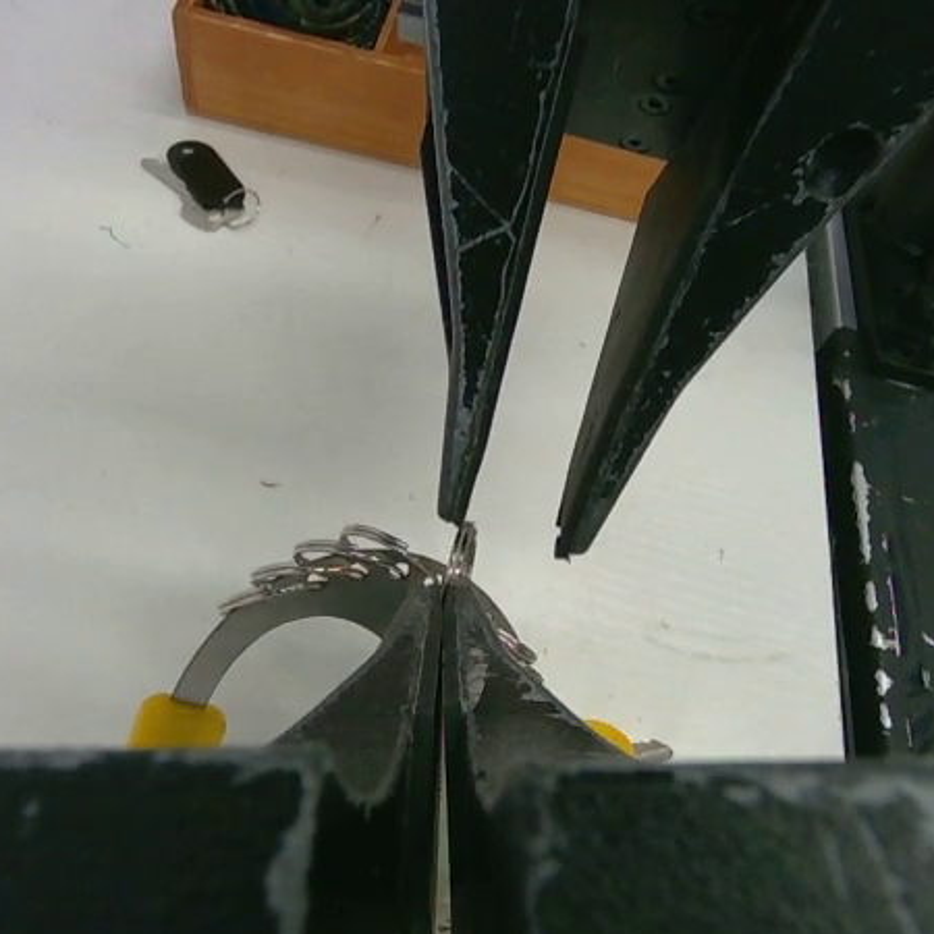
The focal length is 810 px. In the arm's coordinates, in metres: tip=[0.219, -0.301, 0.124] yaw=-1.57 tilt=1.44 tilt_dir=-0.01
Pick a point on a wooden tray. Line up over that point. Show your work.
Wooden tray: at (250, 73)
Where the gripper would land: (403, 757)
Gap right in the picture ≈ -0.078 m
Gap up in the picture ≈ 0.283 m
Picture right, in the arm's axes = (cos(yaw), sin(yaw)) = (cos(-1.57), sin(-1.57)) = (0.001, -1.000)
Picture up, in the arm's axes = (-sin(yaw), cos(yaw)) = (1.000, 0.001)
Move = gap right * picture right + gap up * picture up = -0.078 * (0.001, -1.000) + 0.283 * (1.000, 0.001) = (0.283, 0.078) m
New position = tip + move = (0.219, -0.301) + (0.283, 0.078) = (0.502, -0.223) m
Distance to move = sqrt(0.283^2 + 0.078^2) = 0.294 m
Lined up before the move (within 0.02 m)? 0.294 >= 0.02, so no
